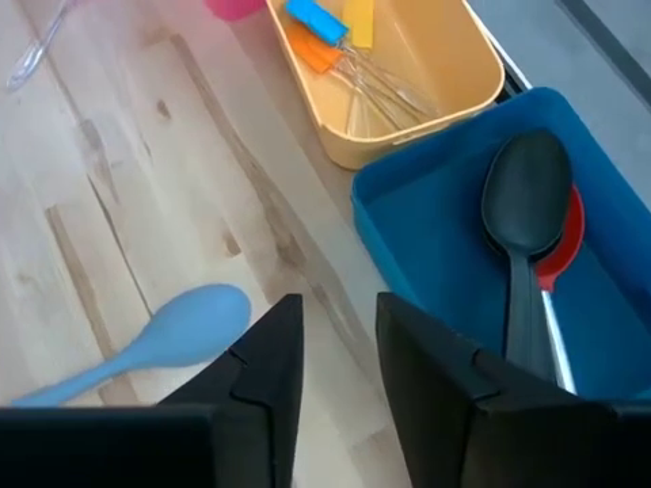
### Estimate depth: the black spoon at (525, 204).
around 34.7 centimetres

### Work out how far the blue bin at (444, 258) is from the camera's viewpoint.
around 37.1 centimetres

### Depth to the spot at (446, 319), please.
around 35.8 centimetres

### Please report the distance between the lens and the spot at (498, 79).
around 33.1 centimetres

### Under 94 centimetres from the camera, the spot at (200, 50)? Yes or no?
yes

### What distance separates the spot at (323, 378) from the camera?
around 34.0 centimetres

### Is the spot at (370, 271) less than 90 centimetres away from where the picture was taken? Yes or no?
yes

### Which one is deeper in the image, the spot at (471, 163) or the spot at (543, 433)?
the spot at (471, 163)

